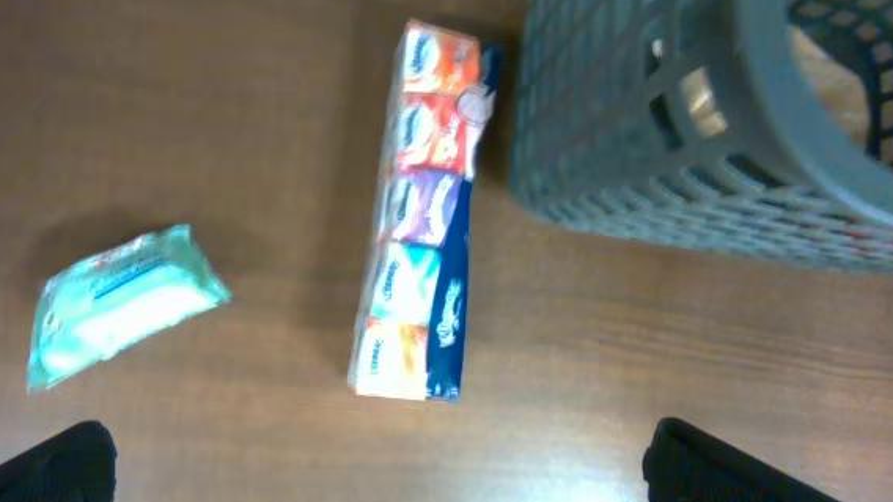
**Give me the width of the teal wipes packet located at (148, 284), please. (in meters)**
0.062 m

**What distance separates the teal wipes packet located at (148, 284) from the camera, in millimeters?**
318 mm

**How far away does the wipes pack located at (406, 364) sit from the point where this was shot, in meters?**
0.345 m

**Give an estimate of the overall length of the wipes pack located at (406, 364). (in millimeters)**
262 mm

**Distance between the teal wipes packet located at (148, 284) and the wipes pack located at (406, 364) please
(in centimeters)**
17.3 cm

